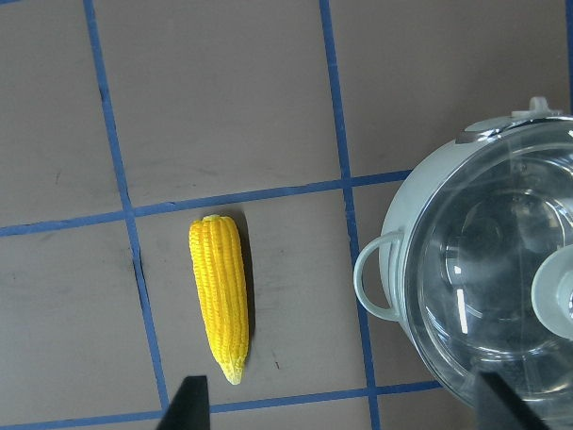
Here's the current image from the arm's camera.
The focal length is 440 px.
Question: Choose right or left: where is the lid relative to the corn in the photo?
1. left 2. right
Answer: 2

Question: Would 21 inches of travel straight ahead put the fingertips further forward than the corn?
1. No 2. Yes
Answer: 2

